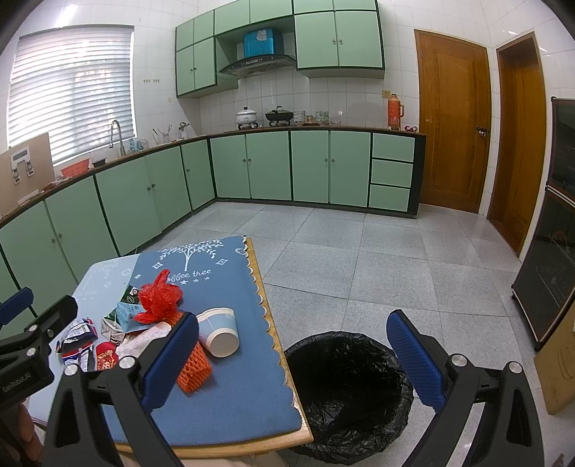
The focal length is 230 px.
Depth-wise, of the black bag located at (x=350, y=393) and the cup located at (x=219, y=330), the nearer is the cup.
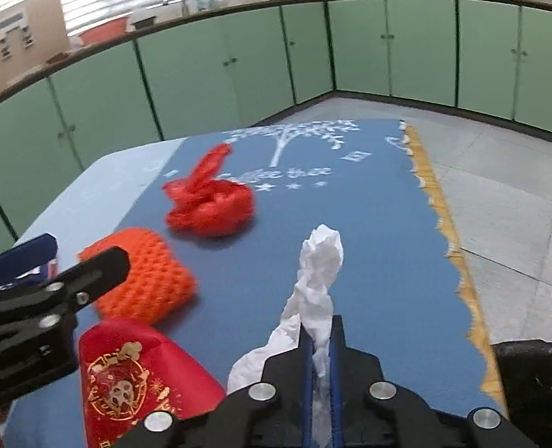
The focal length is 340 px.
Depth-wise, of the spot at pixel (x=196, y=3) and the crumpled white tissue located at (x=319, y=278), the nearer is the crumpled white tissue located at (x=319, y=278).
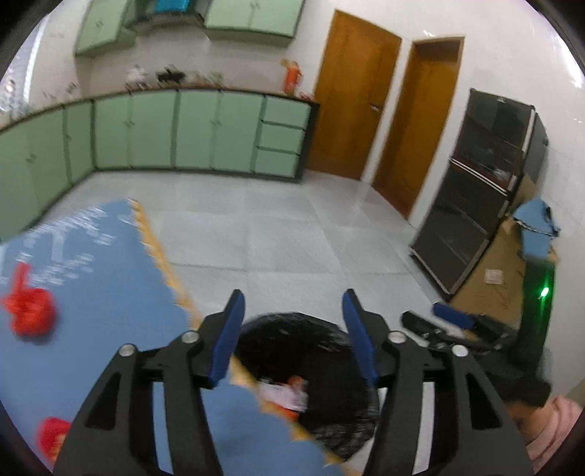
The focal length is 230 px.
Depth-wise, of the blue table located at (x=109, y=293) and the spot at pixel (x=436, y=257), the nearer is the blue table located at (x=109, y=293).
